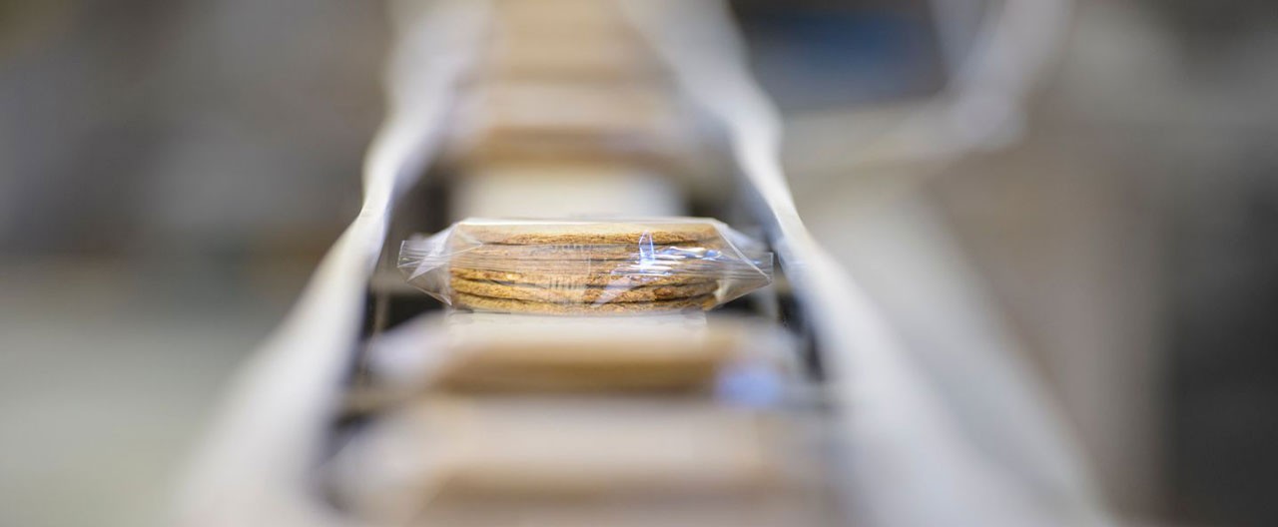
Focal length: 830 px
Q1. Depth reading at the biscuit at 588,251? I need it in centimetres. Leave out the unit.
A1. 22.7

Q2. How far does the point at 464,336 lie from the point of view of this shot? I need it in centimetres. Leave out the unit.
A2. 24.1

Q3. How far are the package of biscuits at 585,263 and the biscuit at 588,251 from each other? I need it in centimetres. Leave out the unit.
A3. 0.4

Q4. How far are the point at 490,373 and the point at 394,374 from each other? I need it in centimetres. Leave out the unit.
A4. 2.9

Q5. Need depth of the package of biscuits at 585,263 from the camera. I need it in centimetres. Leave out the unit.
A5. 22.7

